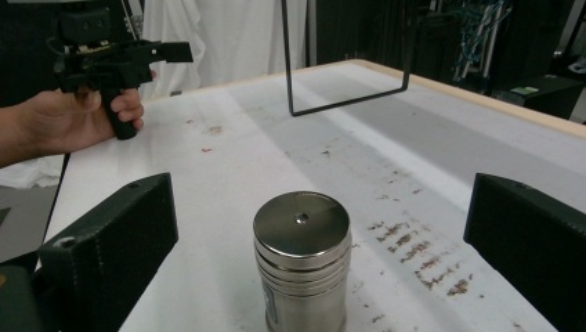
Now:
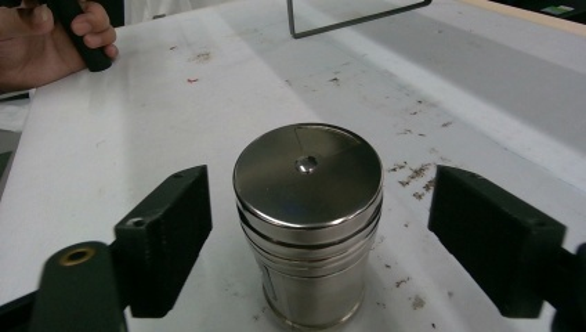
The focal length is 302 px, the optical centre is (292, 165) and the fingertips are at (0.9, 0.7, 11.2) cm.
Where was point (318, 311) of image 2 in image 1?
[309, 329]
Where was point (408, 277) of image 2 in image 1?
[382, 314]
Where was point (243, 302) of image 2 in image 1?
out of view
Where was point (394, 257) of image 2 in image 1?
[371, 299]
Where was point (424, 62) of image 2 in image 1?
[400, 139]
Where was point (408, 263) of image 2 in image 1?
[382, 303]
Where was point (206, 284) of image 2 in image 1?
[218, 319]
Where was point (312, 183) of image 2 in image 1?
[305, 230]
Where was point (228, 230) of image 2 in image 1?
[238, 274]
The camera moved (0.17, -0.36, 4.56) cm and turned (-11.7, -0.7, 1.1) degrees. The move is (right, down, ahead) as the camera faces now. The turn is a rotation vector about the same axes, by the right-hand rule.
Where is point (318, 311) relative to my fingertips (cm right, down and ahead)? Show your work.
In image 1: (309, 329)
Lens distortion: small
With the camera's turn undone = (309, 329) rotated by (11.7, 0.7, -1.1) degrees = (313, 256)
Disparity in y = 256 - 311 = -55 px
Pixels from centre = 256 - 165 = 91 px
Depth = (focal length · move down - pixels from centre · move ahead) / disparity = (302 · (-0.36) - 91 · 4.56) / (-55) = (-108.72 - 414.96) / (-55) = -523.68 / (-55) = 9.5 cm
Right of the camera = (x - centre x) · depth / focal length = (318 - 292) · 9.5 / 302 = 0.8 cm
Down from the camera = (y - centre y) · depth / focal length = (311 - 165) · 9.5 / 302 = 4.6 cm
Offset = (right, down, depth) - fingertips = (0.8, 4.6, 9.5) - (0.9, 0.7, 11.2) = (-0.1, 3.9, -1.7) cm
Between the fingers? no
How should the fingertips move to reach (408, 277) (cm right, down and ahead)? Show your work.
In image 1: (382, 314)
Lens distortion: small
With the camera's turn undone = (382, 314) rotated by (11.7, 0.7, -1.1) degrees = (381, 242)
Disparity in y = 242 - 277 = -35 px
Pixels from centre = 242 - 165 = 77 px
Depth = (focal length · move down - pixels from centre · move ahead) / disparity = (302 · (-0.36) - 77 · 4.56) / (-35) = (-108.72 - 351.12) / (-35) = -459.84 / (-35) = 13.1 cm
Right of the camera = (x - centre x) · depth / focal length = (408 - 292) · 13.1 / 302 = 5.0 cm
Down from the camera = (y - centre y) · depth / focal length = (277 - 165) · 13.1 / 302 = 4.9 cm
Offset = (right, down, depth) - fingertips = (5.0, 4.9, 13.1) - (0.9, 0.7, 11.2) = (4.1, 4.2, 1.9) cm
Between the fingers? no
